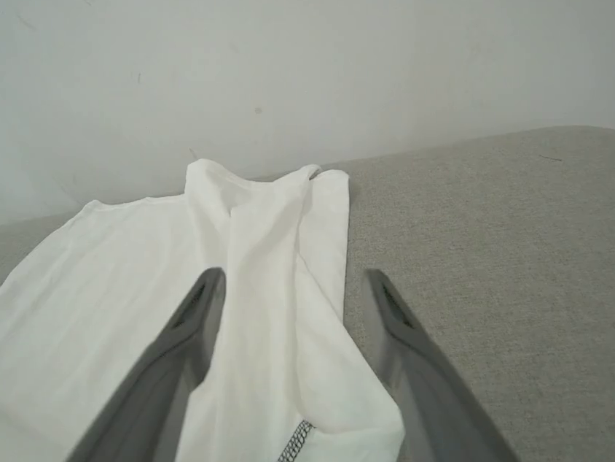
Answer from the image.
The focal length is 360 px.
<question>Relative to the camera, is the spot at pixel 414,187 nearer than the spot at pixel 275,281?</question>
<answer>no</answer>
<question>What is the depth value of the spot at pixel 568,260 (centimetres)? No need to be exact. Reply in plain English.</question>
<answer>It's 26 cm away.</answer>
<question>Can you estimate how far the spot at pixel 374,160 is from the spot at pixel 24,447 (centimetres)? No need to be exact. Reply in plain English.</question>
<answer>It's about 41 cm.</answer>
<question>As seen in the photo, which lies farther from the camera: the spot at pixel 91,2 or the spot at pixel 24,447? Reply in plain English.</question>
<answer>Probably the spot at pixel 91,2.</answer>
